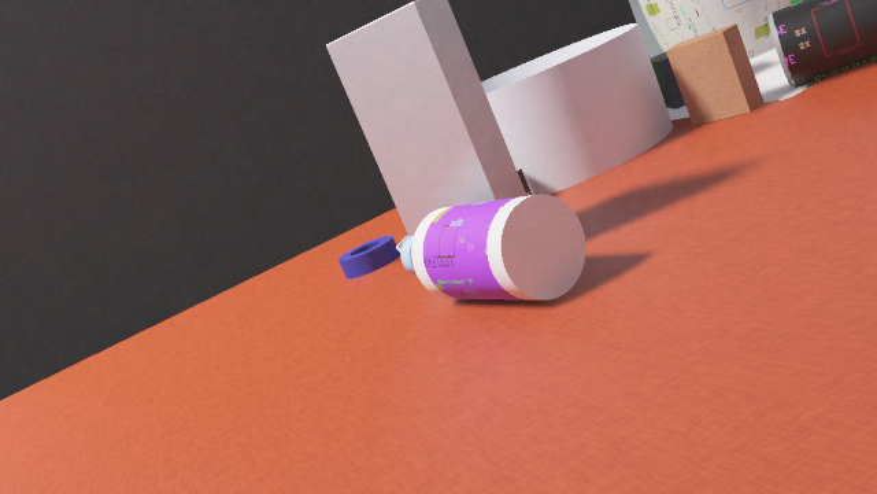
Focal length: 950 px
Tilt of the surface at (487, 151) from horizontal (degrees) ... 90 degrees
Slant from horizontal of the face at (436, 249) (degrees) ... 62 degrees
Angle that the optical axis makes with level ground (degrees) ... 11 degrees
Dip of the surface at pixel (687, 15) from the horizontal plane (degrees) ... 83 degrees
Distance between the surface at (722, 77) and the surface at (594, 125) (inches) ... 5.0 inches
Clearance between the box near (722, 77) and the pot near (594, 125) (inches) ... 1.0 inches
